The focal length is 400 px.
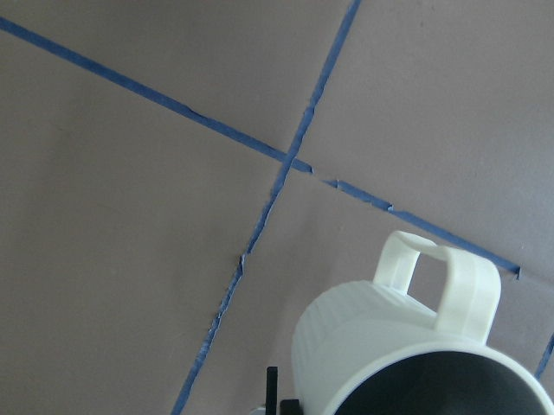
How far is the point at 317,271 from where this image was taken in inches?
16.76

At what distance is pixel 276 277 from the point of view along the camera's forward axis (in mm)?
418

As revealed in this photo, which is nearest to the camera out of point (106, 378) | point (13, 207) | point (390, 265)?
point (390, 265)

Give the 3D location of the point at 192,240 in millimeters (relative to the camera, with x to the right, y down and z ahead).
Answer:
(-84, 31, 399)

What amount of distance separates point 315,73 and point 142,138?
0.183 m

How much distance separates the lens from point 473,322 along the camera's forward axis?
18.3 cm

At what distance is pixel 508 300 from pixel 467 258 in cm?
34.5

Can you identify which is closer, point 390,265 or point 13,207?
point 390,265

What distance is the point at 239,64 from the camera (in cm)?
39.2

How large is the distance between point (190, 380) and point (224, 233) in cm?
15.6

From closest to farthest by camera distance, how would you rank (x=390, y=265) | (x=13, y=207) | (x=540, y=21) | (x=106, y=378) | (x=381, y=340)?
1. (x=381, y=340)
2. (x=390, y=265)
3. (x=13, y=207)
4. (x=106, y=378)
5. (x=540, y=21)

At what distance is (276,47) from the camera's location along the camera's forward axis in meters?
0.397

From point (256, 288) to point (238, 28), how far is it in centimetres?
25.9

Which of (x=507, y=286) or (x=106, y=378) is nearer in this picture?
(x=106, y=378)

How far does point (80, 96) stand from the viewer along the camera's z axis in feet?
1.212

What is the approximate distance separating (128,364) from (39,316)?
0.312ft

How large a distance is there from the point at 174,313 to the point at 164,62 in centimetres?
24.4

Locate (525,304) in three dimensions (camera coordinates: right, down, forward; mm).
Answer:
(294, 113, 477)

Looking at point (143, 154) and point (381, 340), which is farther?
point (143, 154)

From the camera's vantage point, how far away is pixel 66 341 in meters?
0.385

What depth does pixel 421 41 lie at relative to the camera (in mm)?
424

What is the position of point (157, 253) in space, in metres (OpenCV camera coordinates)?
(-0.117, 0.043, 0.394)

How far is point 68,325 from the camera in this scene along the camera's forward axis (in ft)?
1.262
